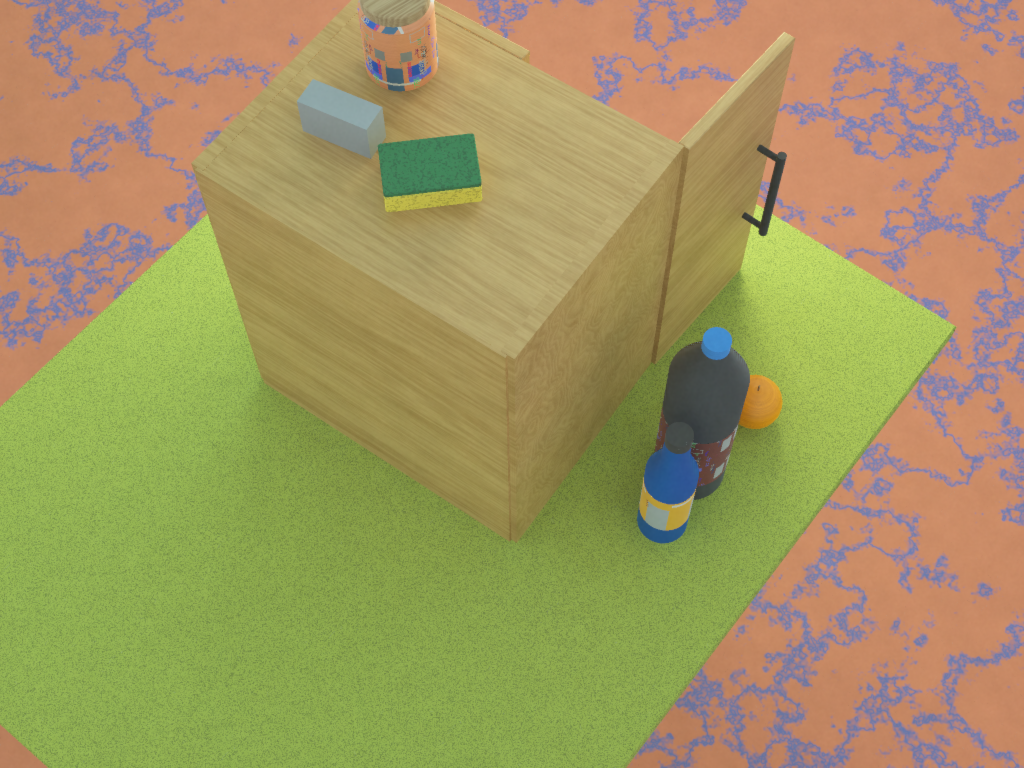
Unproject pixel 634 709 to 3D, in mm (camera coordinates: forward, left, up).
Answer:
(1669, -138, -366)

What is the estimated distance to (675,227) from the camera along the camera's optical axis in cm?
160.7

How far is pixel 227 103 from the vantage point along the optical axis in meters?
3.098

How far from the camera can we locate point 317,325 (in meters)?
1.602

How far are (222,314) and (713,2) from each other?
170.0 cm

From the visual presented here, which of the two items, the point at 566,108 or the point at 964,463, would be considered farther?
the point at 964,463

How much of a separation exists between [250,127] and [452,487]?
49.0 cm

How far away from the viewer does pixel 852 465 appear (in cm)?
181.8

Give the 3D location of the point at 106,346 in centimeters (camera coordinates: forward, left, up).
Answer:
(189.7, 51.8, 4.8)

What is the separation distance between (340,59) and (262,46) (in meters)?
1.711

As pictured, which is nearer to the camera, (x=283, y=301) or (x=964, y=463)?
(x=283, y=301)

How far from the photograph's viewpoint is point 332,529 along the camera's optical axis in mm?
1775

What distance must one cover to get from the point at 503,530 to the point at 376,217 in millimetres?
466

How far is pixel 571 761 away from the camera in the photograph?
1642 mm

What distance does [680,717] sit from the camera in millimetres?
2478

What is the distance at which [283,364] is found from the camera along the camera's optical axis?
5.808ft

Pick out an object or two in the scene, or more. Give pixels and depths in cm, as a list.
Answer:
- bottle (706, 402): 157.8 cm

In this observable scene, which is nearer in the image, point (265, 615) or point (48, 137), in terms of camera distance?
point (265, 615)
